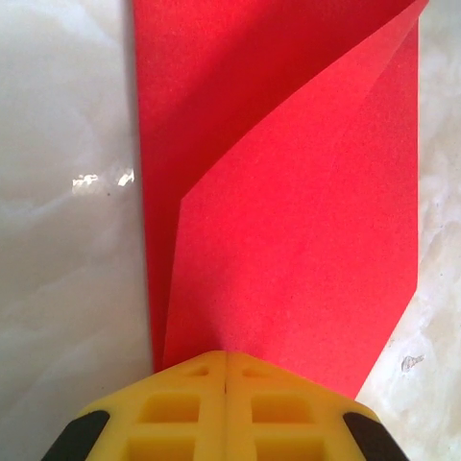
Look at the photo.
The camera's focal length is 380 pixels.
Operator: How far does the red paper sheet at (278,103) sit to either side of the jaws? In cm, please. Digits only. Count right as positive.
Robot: 1.3
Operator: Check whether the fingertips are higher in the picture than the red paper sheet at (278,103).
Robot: no
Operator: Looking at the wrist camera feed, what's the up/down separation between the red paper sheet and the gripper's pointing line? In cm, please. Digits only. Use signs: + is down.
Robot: -6.0
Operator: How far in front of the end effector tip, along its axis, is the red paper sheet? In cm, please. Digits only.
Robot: 3.0
